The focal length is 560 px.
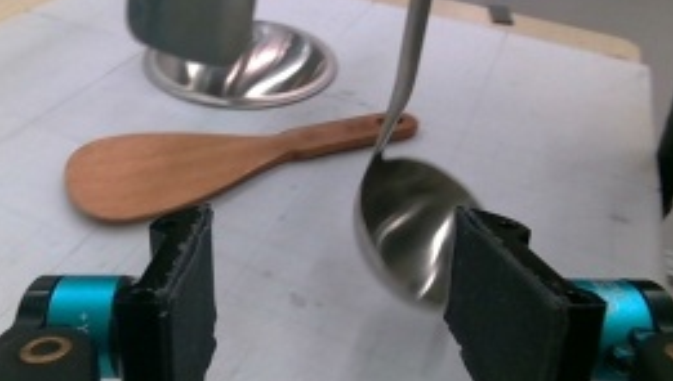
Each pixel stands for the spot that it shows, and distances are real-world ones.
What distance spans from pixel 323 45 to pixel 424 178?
26.7 centimetres

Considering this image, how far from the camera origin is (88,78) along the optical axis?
0.394 meters

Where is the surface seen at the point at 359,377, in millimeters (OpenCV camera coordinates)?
(9, 78, 232)

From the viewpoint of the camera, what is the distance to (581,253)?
31.2 centimetres

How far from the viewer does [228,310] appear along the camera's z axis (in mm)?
249

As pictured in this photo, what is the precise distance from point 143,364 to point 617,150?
397 millimetres

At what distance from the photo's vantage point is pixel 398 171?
0.779 ft

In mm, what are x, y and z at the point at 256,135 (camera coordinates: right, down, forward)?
(-53, -36, 363)

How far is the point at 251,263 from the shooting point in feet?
0.896

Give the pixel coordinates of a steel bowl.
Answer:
(241, 63)

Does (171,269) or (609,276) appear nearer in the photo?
(171,269)

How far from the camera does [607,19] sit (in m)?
2.444

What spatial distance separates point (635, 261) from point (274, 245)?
0.193m

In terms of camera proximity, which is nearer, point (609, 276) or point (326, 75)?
point (609, 276)

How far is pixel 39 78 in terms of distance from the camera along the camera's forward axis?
0.386 meters

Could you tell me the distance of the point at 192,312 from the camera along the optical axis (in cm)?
8.2

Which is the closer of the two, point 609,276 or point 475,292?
point 475,292

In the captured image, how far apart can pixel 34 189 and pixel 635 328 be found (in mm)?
300
